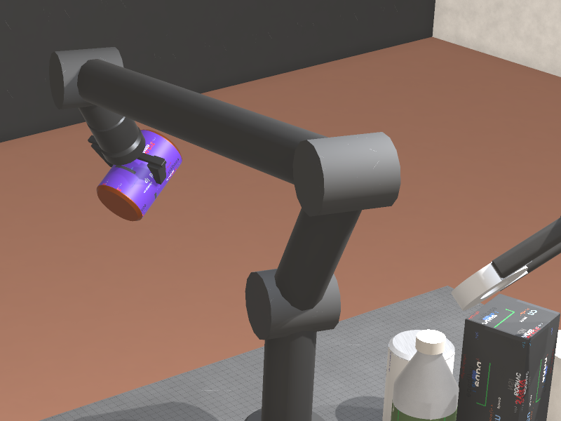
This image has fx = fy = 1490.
Compare the depth of the can at (x=137, y=180) and the bottle at (x=426, y=383); which is closer to the camera? Answer: the bottle
Compare the depth of the surface at (x=159, y=150) and the surface at (x=130, y=297); which is closer to the camera? Answer: the surface at (x=159, y=150)
Compare the depth of the surface at (x=416, y=324) and the surface at (x=395, y=338); which is closer to the camera? Answer: the surface at (x=395, y=338)
